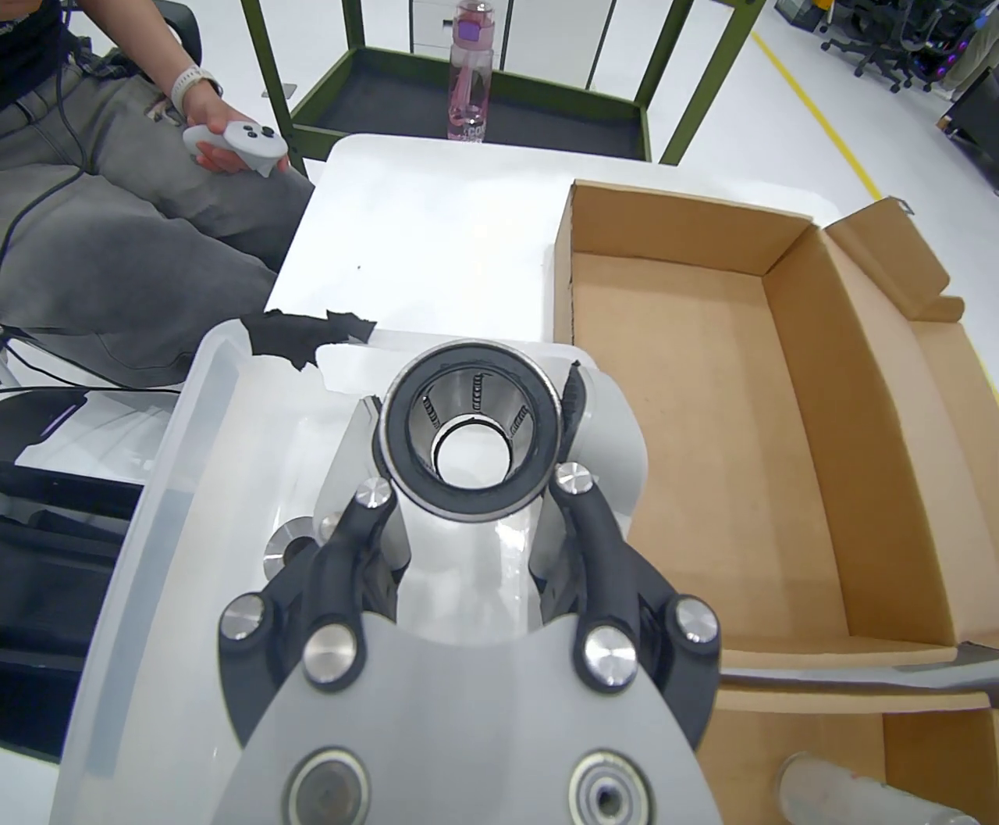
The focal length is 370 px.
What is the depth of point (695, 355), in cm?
30.6
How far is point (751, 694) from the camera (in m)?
0.152
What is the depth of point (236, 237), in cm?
47.9
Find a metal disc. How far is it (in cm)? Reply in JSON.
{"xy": [281, 544], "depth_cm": 18.7}
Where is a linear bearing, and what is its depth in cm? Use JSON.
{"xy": [469, 438], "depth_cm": 26.8}
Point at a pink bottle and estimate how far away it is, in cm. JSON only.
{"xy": [466, 72], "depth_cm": 61.4}
